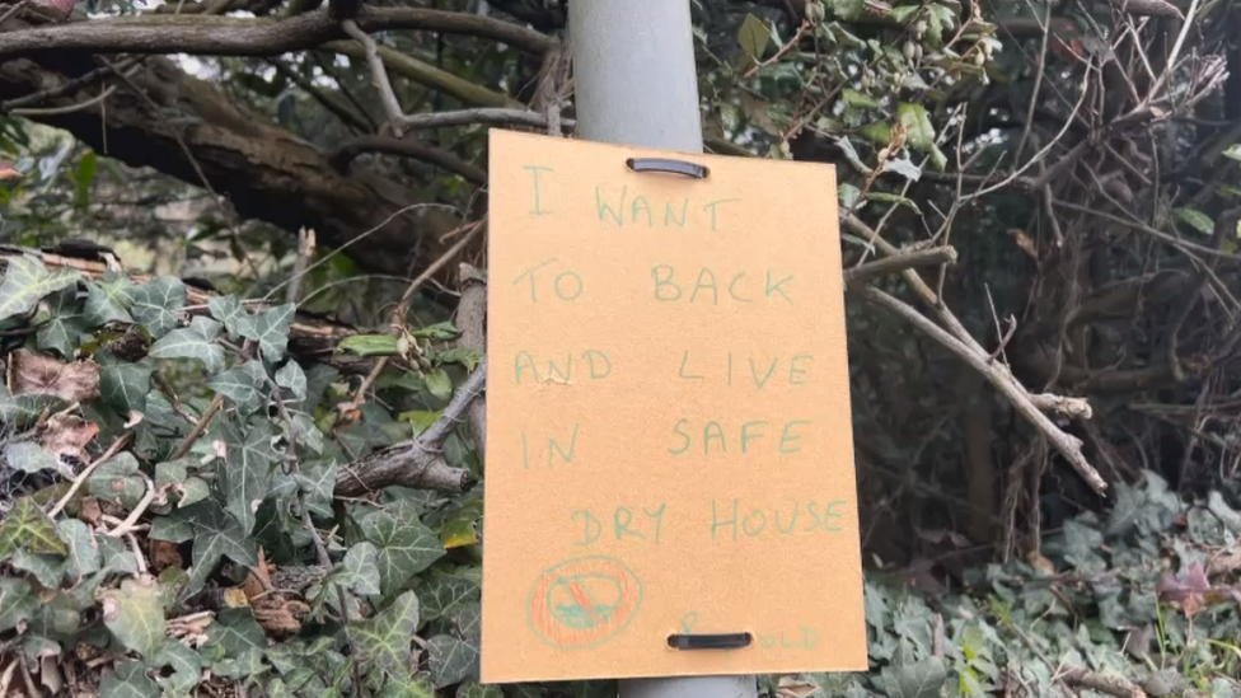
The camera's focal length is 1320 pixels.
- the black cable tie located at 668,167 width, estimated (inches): 0.3
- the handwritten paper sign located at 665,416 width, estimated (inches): 7.8
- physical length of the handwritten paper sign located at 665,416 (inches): 11.4
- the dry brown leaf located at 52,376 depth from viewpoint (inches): 30.7
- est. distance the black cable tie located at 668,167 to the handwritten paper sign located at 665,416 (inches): 5.5
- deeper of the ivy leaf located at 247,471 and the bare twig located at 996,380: bare twig
